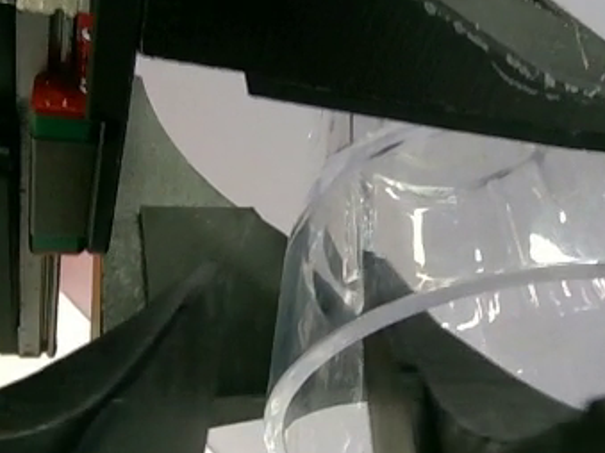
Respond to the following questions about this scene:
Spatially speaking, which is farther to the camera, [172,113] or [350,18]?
[172,113]

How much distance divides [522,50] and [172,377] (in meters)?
0.067

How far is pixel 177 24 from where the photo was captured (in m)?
0.075

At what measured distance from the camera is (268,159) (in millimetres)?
594

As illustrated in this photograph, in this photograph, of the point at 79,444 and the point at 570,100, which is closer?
the point at 79,444

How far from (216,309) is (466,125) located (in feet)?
0.231

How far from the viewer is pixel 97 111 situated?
83 mm

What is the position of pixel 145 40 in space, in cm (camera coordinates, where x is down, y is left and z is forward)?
(-2.0, 1.7, 7.6)

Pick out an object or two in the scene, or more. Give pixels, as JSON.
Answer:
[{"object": "glass", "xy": [532, 304]}]

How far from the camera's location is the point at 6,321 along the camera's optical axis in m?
0.117

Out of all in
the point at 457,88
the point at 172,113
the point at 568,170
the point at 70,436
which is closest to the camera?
the point at 70,436

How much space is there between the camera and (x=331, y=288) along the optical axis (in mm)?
116

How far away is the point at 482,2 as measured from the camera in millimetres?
99

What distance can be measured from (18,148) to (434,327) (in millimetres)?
64

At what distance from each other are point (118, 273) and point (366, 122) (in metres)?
0.069

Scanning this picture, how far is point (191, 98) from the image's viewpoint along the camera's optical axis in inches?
24.16

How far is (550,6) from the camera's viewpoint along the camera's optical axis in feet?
0.345

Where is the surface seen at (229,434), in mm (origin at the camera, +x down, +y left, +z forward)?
(185, 65, 637)
